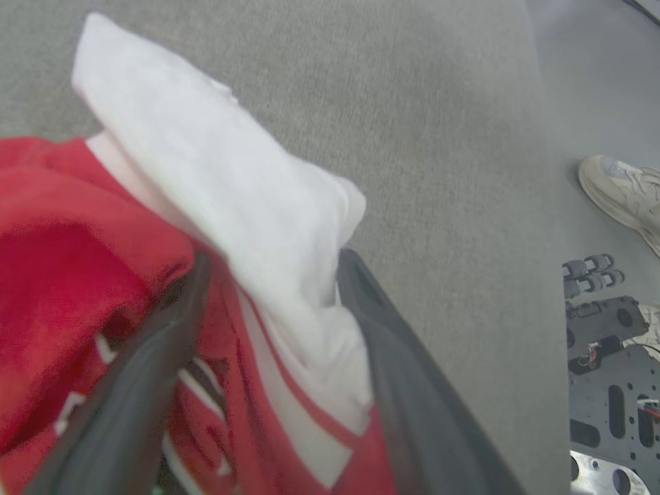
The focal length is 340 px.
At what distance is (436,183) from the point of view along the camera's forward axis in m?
0.189

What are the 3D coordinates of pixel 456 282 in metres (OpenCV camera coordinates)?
(0.061, 0.017, 0.174)

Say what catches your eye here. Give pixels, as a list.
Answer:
- garment (23, 275)

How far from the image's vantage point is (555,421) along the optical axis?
17.5 centimetres

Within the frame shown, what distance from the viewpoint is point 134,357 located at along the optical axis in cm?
6.5

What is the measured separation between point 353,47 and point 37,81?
0.169 meters

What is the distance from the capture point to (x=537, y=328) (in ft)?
0.619

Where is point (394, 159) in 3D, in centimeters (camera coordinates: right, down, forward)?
(3.4, -4.7, 18.3)

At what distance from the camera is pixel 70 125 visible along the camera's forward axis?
0.127m

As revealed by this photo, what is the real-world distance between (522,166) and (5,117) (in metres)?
0.281

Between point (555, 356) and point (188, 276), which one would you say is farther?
point (555, 356)

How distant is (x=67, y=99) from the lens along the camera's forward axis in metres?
0.130

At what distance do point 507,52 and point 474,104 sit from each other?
7.6 cm

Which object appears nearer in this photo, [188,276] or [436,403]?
[436,403]

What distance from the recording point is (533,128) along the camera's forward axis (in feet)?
0.805

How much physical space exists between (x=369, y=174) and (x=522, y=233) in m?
0.101

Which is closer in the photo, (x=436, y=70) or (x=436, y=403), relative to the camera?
(x=436, y=403)

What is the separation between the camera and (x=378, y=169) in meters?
0.176
